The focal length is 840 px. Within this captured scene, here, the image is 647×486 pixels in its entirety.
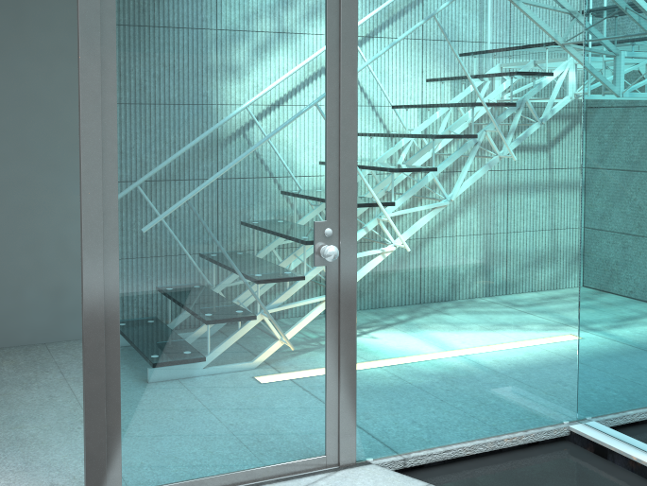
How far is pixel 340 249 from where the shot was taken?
268cm

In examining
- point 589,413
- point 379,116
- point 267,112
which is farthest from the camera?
point 589,413

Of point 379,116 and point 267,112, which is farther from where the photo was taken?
point 379,116

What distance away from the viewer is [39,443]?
2.96 metres

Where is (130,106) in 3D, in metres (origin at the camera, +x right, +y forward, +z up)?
(-0.55, 2.34, 0.39)

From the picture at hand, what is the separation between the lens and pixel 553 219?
3063 mm

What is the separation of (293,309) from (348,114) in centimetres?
64

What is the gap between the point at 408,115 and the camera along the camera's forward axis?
8.98 feet

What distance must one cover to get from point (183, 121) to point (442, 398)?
4.31 feet

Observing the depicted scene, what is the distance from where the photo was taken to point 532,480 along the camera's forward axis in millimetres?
2851

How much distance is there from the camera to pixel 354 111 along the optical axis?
2.64 m

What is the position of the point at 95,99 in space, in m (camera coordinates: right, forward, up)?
(-0.63, 2.28, 0.40)

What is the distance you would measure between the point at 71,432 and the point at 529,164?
6.24 ft

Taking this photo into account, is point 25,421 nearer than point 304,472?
No

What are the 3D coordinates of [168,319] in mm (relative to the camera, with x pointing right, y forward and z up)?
(-455, 2472, -222)

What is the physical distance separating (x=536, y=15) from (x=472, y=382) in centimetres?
131

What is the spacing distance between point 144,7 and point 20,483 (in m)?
1.51

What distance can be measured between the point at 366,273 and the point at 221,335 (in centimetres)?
52

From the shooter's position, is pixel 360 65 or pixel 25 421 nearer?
pixel 360 65

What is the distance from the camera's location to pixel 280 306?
2.63 metres

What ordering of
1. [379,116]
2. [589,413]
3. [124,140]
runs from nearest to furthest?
[124,140] < [379,116] < [589,413]

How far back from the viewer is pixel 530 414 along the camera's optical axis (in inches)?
123

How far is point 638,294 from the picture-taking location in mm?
2900
